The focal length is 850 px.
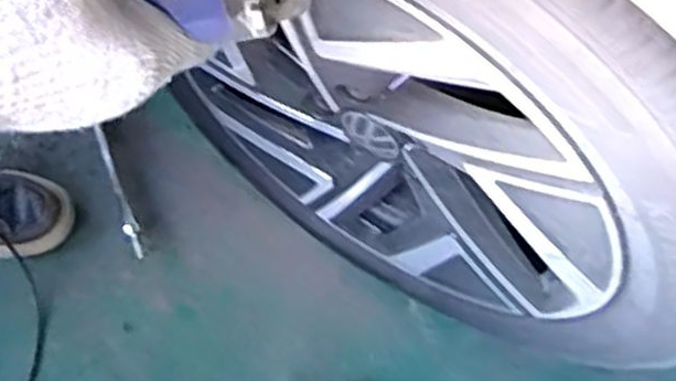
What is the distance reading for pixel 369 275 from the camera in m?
1.020

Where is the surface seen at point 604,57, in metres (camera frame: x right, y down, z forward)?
(0.144, -0.073, 0.487)

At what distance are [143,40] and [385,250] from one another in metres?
0.655

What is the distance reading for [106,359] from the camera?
97.6cm

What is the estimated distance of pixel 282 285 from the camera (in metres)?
1.036

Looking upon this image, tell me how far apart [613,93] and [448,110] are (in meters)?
0.172

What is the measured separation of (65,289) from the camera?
1001 mm

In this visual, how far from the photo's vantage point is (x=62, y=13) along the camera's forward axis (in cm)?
30.1

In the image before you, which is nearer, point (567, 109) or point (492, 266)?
point (567, 109)

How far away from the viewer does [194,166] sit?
107.0 centimetres

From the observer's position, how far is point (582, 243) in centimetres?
66.1

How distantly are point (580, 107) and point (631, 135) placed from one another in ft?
0.102

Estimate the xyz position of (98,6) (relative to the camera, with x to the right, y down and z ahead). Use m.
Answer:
(-0.092, -0.071, 0.312)

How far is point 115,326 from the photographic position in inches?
38.99

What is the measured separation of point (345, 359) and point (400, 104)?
1.399ft

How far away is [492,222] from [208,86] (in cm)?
32.6

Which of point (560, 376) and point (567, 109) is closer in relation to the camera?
point (567, 109)

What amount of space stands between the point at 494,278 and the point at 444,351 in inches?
10.26

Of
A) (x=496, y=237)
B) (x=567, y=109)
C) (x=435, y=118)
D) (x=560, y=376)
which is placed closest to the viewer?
(x=567, y=109)

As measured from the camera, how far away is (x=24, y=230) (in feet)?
3.107

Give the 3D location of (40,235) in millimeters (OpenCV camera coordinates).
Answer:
(-349, 54, 958)

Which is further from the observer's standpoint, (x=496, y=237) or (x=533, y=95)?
(x=496, y=237)

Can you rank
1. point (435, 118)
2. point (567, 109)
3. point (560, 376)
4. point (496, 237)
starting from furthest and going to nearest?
point (560, 376) > point (496, 237) > point (435, 118) > point (567, 109)
